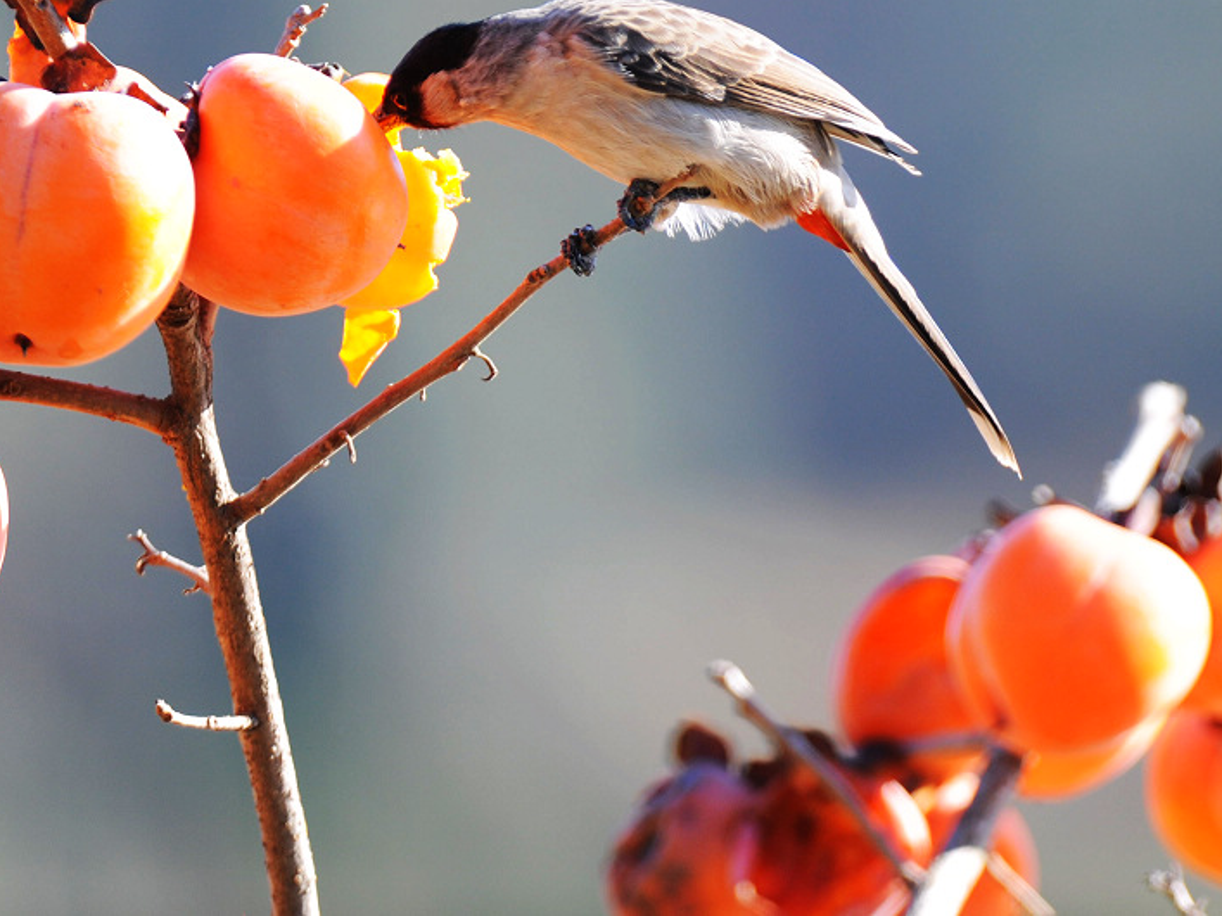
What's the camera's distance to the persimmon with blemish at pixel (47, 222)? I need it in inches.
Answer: 19.2 in
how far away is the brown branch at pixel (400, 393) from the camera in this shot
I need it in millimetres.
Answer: 522 mm
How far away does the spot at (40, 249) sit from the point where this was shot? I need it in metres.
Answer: 0.488 m
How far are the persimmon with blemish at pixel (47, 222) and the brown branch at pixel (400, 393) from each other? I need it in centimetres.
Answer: 9.0 cm
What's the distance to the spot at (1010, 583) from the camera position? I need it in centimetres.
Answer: 47.1 cm
